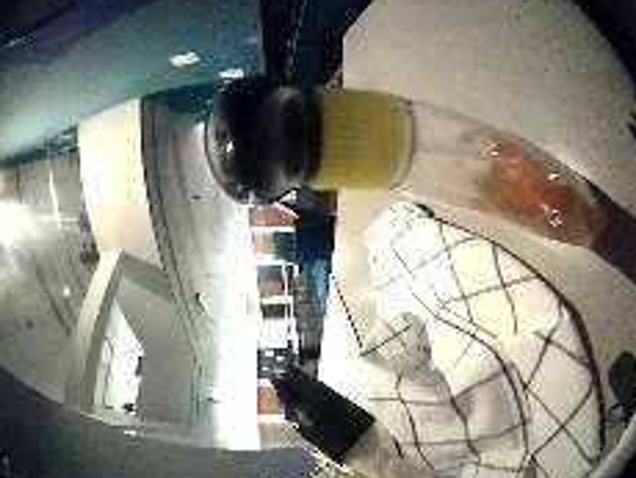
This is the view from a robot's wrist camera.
How far off is the surface at (203, 258) from whoever took this picture? Give it in metres. Roughly is fine. Leave out the unit.
4.1

Distance from the surface at (194, 377) to the surface at (183, 153)? Give it in metres. Roughly is fine. Leave out the unit.
4.3

How far back from the lens is the surface at (380, 216)? Give it in metres. Roughly is fine. Leave out the unit.
0.4

Camera-to-surface at (159, 200) range? Give it in metres. Roughly is fine. Leave out the unit.
2.7

Estimate depth: the surface at (117, 294). Give it in metres. Roughly is fine. Leave out the unit.
2.6

Depth estimate for the surface at (194, 377), please. Give it in metres. Roughly is fine. Leave out the unit.
2.9

